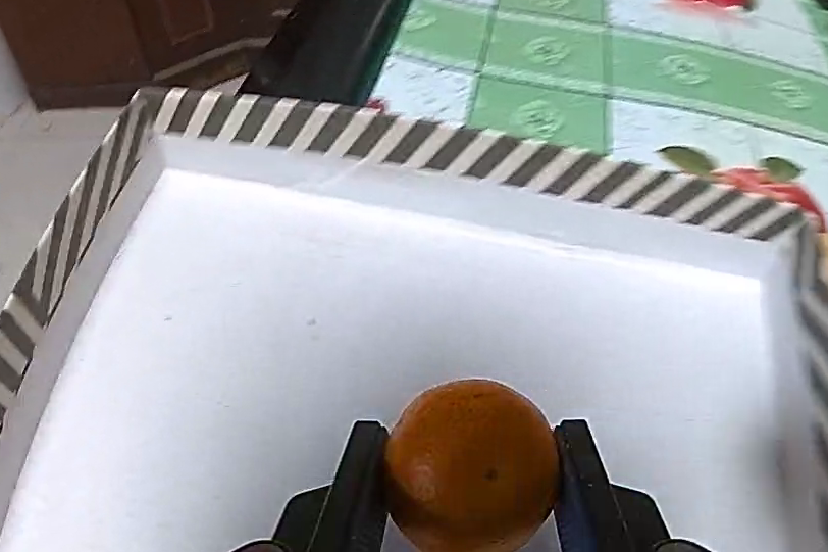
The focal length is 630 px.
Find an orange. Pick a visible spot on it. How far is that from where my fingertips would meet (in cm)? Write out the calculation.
Where the fingertips would meet: at (467, 440), depth ≈ 13.1 cm
Orange: at (467, 452), depth ≈ 9.9 cm
Forward = object depth - fingertip depth = 9.9 - 13.1 = -3.2 cm
Right of the fingertips ≈ 0.0 cm
Down from the fingertips ≈ -0.6 cm
Distance = √(forward² + right² + down²) = √((-3.2)² + 0.0² + (-0.6)²) = 3.3 cm
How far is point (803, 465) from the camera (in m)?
0.154
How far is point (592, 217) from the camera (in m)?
0.197
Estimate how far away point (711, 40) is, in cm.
29.9
